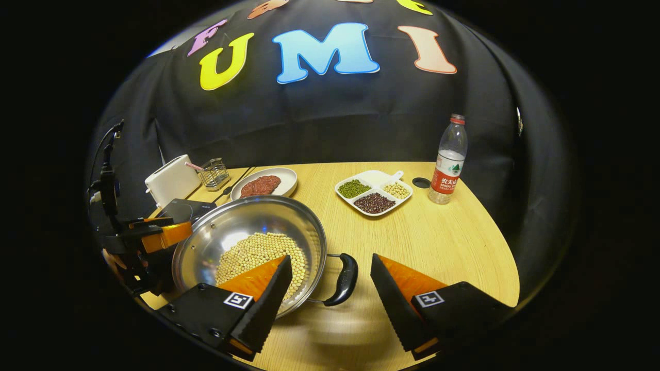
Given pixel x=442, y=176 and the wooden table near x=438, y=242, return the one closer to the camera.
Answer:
wooden table near x=438, y=242
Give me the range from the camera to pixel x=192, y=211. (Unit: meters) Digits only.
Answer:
0.31
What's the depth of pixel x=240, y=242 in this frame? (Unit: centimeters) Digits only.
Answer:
27
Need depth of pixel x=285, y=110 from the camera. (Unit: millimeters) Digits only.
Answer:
525
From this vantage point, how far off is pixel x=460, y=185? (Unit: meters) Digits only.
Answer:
0.38
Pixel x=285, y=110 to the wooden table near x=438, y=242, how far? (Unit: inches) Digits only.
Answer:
25
